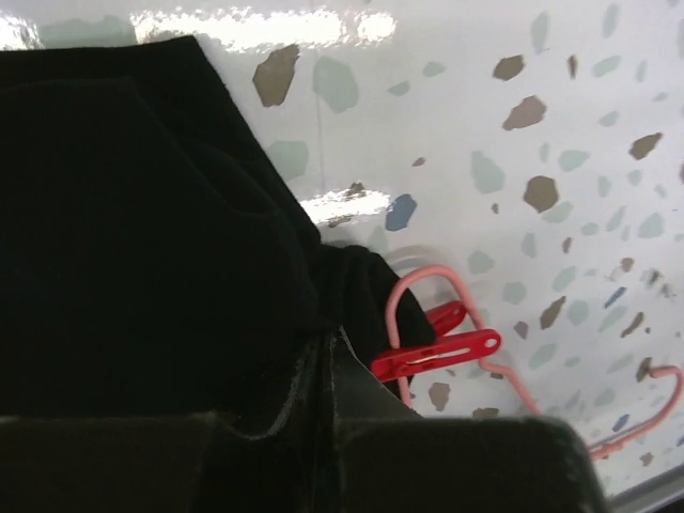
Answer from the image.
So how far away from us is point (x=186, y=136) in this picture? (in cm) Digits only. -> 11
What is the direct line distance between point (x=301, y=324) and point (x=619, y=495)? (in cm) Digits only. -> 36
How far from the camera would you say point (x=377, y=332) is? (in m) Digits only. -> 0.15
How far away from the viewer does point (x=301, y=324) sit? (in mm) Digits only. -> 135
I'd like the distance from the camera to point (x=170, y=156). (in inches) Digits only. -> 4
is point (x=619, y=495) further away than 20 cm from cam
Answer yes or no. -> Yes
